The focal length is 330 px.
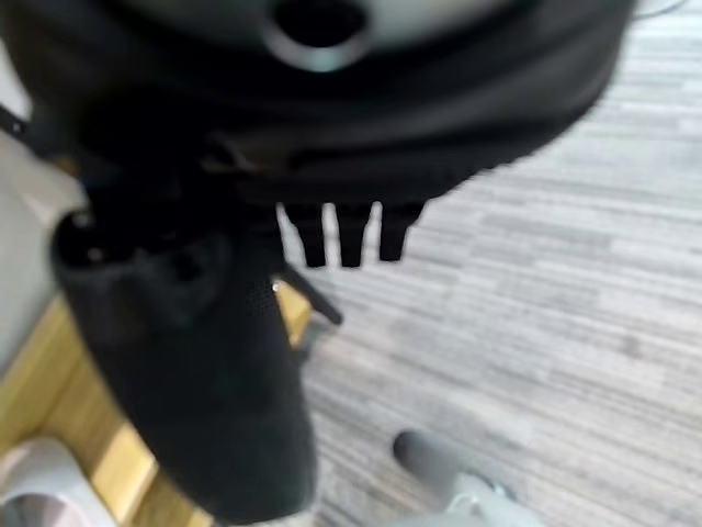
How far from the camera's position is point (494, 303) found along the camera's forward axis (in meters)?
0.591

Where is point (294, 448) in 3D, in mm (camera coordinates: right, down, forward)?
(-17, 53, 100)

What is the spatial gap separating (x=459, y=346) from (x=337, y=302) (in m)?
0.261

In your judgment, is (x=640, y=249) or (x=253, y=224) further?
(x=640, y=249)

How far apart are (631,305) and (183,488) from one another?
25.51 inches

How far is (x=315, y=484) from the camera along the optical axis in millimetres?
114

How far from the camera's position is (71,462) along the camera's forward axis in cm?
42.0

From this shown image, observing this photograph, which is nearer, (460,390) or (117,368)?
(117,368)

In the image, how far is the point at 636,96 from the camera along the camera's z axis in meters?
0.662

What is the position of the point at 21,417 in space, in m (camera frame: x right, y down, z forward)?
(-0.463, 0.203, 0.460)

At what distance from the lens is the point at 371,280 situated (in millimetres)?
697

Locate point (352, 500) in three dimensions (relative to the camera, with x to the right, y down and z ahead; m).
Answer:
(0.004, 0.372, 0.545)

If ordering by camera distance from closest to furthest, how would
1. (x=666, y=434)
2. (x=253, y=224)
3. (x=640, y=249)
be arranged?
(x=253, y=224) → (x=666, y=434) → (x=640, y=249)

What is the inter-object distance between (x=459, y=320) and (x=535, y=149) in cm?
57.6

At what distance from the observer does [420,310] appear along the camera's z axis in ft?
2.082

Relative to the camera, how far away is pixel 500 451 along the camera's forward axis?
1.641 feet

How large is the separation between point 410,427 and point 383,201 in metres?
0.570

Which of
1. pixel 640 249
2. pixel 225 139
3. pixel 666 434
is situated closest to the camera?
pixel 225 139

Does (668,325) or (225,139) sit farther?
(668,325)

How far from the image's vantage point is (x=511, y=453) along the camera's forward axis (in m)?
0.495

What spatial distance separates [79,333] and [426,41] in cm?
8.4

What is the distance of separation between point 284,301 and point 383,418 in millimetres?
272

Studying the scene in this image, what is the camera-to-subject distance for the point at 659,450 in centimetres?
43.8
